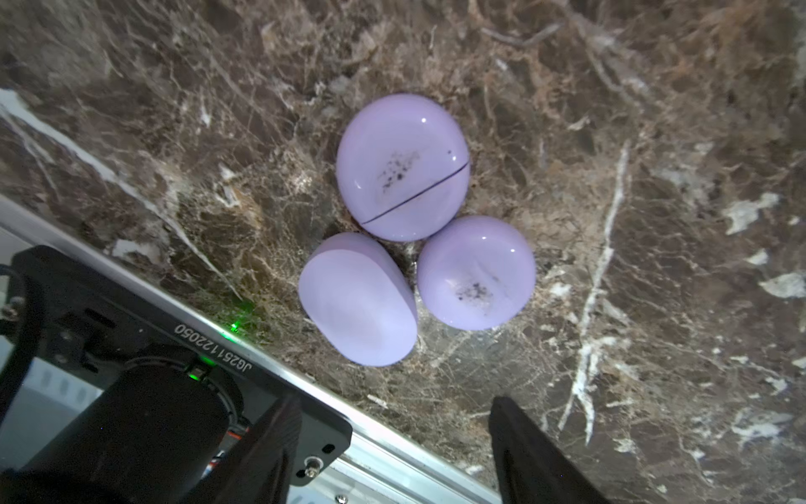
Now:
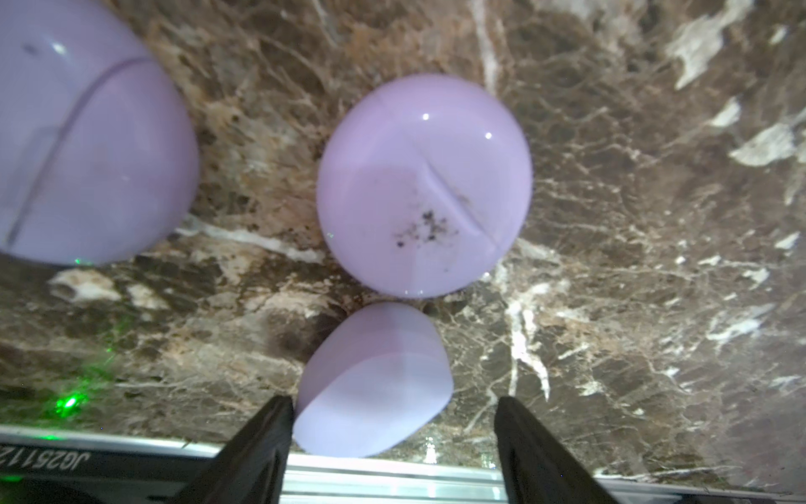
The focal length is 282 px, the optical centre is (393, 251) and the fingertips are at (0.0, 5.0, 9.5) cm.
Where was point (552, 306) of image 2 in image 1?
[613, 357]
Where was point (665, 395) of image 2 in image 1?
[689, 479]
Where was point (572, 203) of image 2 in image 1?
[646, 285]
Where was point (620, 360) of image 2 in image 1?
[655, 425]
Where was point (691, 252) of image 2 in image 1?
[725, 347]
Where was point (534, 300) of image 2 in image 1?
[601, 348]
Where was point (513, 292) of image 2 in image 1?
[588, 337]
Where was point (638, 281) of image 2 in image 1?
[682, 358]
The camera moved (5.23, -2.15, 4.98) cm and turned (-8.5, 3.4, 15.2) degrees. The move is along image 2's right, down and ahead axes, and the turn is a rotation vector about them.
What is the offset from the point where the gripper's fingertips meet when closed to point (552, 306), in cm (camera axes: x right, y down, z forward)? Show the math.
In image 1: (613, 357)
Lens distortion: small, but non-square pixels can throw off triangulation
Depth by eye ≈ 11.0 cm
Right of the camera = (x − centre x) × depth / focal length = (552 − 393) × 11.0 / 282 = 6.2 cm
Down from the camera = (y − centre y) × depth / focal length = (306 − 251) × 11.0 / 282 = 2.1 cm
Offset = (right, down, depth) − fingertips = (6.2, 2.1, 11.0) − (0.0, 5.0, 9.5) = (6.2, -2.9, 1.5) cm
Is that point where the fingertips would close? no
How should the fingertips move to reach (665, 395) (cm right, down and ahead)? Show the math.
In image 1: (689, 479)
Lens distortion: small, but non-square pixels can throw off triangulation
Depth by eye ≈ 16.2 cm
Right of the camera ≈ 15.7 cm
Down from the camera ≈ 7.8 cm
Offset = (right, down, depth) − fingertips = (15.7, 7.8, 16.2) − (0.0, 5.0, 9.5) = (15.7, 2.8, 6.7) cm
Is that point where the fingertips would close? no
